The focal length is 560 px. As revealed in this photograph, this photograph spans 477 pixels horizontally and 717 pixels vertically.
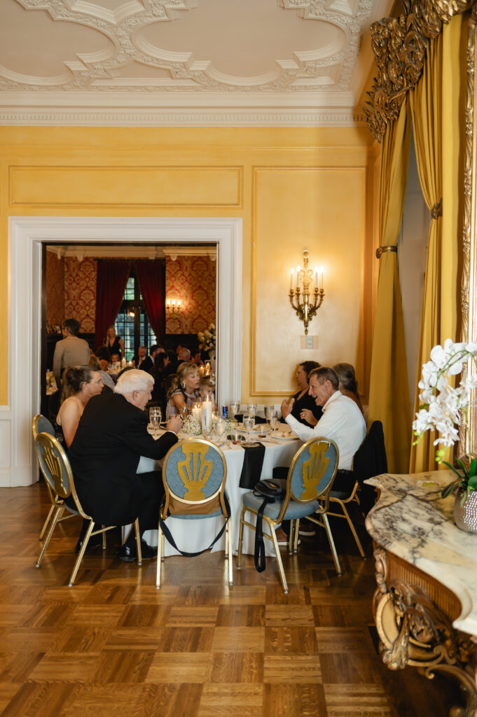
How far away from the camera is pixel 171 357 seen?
8.78 m

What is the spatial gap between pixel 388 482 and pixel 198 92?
4713mm

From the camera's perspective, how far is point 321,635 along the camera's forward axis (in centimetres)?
309

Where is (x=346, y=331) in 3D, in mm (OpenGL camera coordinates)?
(1166, 292, -6062)

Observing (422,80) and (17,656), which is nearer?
(17,656)

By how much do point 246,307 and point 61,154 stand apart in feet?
8.55

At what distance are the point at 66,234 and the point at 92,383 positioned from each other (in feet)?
7.39

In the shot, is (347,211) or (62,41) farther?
(347,211)

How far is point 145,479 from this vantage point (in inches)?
163

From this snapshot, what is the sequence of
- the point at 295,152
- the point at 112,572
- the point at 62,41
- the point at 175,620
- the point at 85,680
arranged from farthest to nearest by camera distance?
1. the point at 295,152
2. the point at 62,41
3. the point at 112,572
4. the point at 175,620
5. the point at 85,680

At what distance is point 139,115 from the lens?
5.98m

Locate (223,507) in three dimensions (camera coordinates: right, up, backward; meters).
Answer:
(-0.10, -1.02, -3.81)

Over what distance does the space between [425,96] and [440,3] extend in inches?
22.4

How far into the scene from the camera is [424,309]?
3.36 metres

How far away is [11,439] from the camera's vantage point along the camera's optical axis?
20.3 ft

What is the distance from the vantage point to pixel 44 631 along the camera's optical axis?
3121mm

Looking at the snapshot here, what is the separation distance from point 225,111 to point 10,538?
4.64 m

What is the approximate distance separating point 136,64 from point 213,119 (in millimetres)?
992

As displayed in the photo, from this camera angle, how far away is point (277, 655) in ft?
9.48

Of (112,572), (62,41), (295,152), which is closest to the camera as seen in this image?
(112,572)

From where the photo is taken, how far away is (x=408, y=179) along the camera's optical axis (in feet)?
16.1

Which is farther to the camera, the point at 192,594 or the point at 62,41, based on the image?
the point at 62,41

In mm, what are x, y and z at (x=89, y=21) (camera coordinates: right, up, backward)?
(-1212, 2740, -4555)
